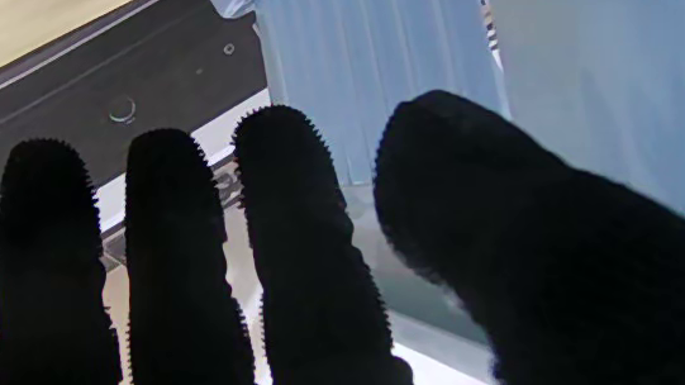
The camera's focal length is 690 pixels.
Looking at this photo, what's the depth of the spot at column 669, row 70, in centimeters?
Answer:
15 centimeters from the camera.
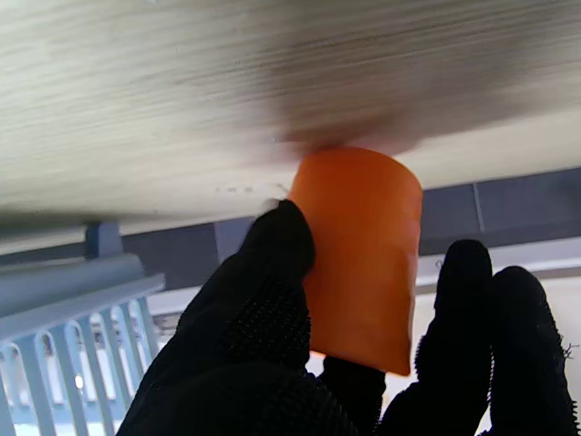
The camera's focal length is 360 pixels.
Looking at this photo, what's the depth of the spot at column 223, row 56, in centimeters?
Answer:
6 centimeters from the camera.
